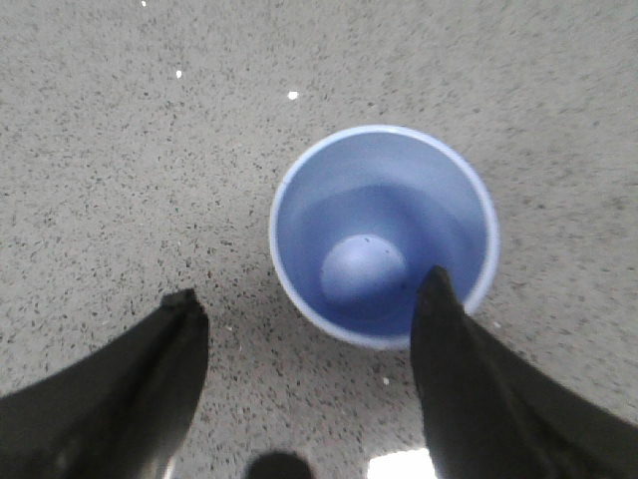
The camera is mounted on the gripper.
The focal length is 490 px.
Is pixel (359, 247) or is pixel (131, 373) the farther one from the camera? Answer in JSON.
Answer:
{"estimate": "pixel (359, 247)"}
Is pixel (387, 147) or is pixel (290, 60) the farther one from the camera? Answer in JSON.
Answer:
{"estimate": "pixel (290, 60)"}
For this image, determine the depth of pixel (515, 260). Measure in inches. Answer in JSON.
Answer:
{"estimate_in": 10.6}
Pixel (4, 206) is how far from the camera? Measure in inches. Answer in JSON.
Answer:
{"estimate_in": 11.6}
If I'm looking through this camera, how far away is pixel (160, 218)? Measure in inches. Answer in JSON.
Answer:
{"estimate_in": 11.3}
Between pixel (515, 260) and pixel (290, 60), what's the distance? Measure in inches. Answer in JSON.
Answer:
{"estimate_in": 7.2}
